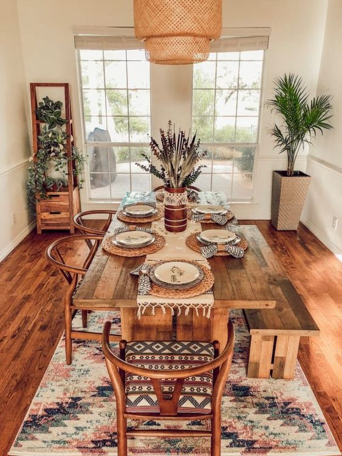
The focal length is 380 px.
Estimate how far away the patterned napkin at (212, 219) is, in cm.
270.3
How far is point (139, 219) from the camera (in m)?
2.746
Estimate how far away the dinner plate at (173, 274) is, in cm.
184.7
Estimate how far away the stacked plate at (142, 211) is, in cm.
284.5
